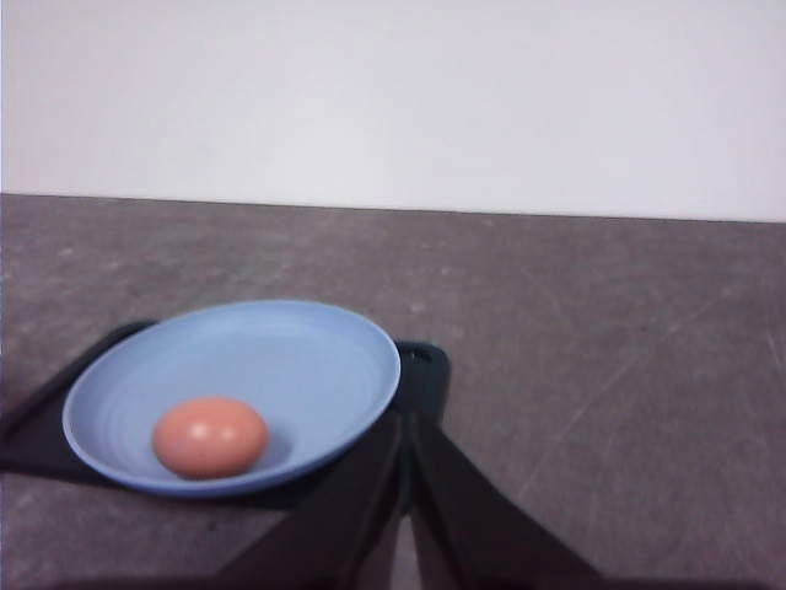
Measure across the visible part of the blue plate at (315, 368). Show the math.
True size ≈ 19.0 cm
Edges: (67, 440), (398, 357)
Size in the image = √((398 - 67)² + (440 - 357)²) = 341 px
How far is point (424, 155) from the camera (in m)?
0.719
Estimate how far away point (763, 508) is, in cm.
29.0
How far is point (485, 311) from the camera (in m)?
0.487
